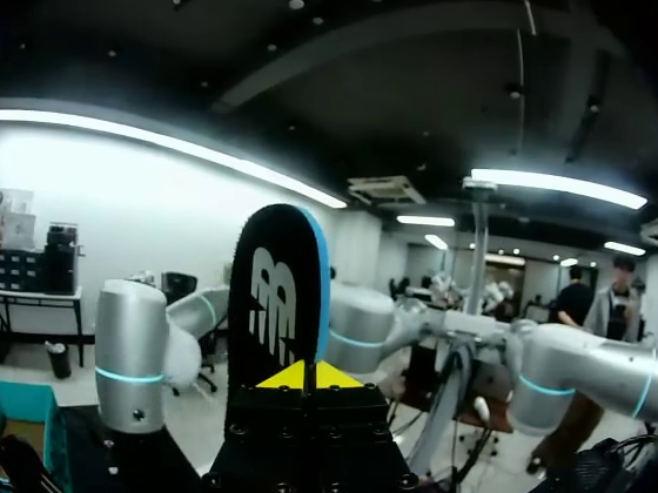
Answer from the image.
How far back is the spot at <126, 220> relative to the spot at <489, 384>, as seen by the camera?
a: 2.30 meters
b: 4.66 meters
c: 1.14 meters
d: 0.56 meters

c: 1.14 meters

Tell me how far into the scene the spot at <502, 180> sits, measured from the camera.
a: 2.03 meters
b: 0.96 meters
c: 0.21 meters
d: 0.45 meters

a: 2.03 meters

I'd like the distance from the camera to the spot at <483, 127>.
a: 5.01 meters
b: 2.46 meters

b: 2.46 meters

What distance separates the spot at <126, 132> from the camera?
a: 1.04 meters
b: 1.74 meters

b: 1.74 meters

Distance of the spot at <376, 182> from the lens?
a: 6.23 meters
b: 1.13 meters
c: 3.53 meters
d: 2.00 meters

c: 3.53 meters

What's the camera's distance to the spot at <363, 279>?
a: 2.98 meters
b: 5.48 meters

b: 5.48 meters

